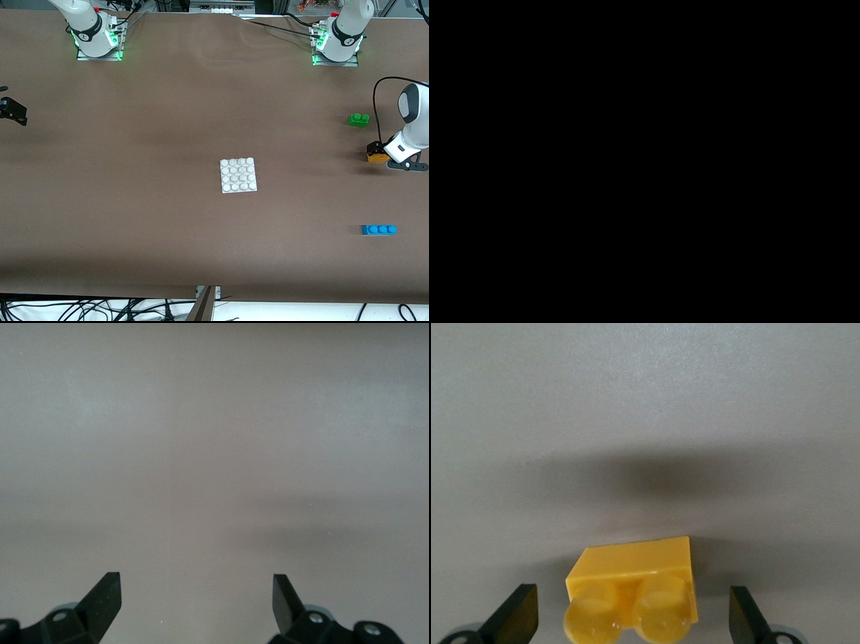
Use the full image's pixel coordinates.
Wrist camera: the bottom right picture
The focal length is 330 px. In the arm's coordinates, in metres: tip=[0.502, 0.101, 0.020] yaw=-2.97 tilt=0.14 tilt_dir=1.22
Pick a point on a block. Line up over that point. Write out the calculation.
Block: pixel (633, 596)
Spot straight below the gripper: (634, 592)
Error right in the image ≈ -0.001 m
Error up in the image ≈ 0.000 m
Image right, in the arm's axes = (cos(yaw), sin(yaw)) = (cos(-2.97), sin(-2.97)) = (-0.985, -0.171)
Image up, in the arm's axes = (-sin(yaw), cos(yaw)) = (0.171, -0.985)
Move = error right · image right + error up · image up = -0.001 · (-0.985, -0.171) + 0.000 · (0.171, -0.985) = (0.001, 0.000) m
Target = tip + move = (0.502, 0.101) + (0.001, 0.000) = (0.503, 0.101) m
Distance to move = √(0.001² + 0.000²) = 0.001 m
Lined up before moving (within 0.02 m)? 0.001 < 0.02, so yes
